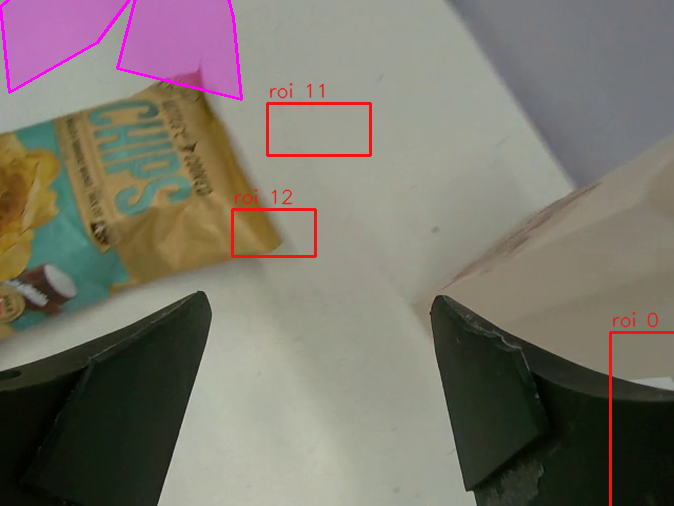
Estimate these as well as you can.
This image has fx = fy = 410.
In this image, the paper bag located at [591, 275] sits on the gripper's right.
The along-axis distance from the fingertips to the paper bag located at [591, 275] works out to 5.2 centimeters.
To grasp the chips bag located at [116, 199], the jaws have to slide left.
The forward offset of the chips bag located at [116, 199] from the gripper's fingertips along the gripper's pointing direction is 14.1 centimeters.
